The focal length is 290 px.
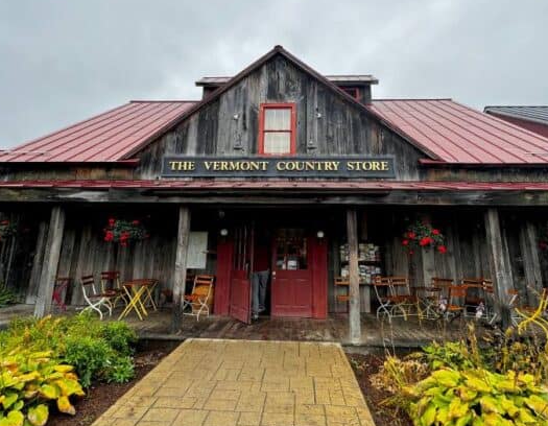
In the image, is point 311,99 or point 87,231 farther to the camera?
point 87,231

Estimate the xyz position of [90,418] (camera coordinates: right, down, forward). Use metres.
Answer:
(-2.02, 2.23, 3.52)

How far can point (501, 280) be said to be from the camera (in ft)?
18.2

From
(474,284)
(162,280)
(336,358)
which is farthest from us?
(162,280)

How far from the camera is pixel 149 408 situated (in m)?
3.68

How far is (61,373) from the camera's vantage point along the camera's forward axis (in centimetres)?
374

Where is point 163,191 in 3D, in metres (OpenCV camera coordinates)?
(-2.22, -0.47, 5.96)

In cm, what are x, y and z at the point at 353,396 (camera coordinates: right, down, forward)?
(101, 229, 392)

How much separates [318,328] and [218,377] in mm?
2900

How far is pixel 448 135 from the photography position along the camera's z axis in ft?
28.2

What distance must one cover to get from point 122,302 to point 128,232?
2.85 meters

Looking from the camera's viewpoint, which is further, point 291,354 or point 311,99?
point 311,99

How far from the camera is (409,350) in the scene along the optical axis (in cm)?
544

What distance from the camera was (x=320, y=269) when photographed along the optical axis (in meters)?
7.81

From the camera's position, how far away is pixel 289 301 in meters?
7.76

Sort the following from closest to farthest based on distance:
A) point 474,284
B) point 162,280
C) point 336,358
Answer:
point 336,358 < point 474,284 < point 162,280

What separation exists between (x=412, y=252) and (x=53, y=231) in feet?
28.2

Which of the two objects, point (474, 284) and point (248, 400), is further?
point (474, 284)

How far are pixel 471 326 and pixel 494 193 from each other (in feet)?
10.5

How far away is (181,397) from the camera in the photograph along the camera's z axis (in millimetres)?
3925

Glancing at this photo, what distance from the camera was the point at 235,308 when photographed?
24.5ft

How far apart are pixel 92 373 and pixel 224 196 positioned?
3386mm

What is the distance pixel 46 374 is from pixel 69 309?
17.7 feet
